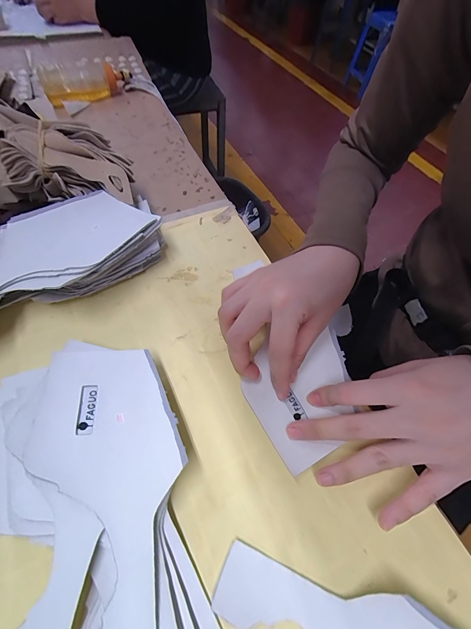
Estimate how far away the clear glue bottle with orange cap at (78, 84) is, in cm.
48.9
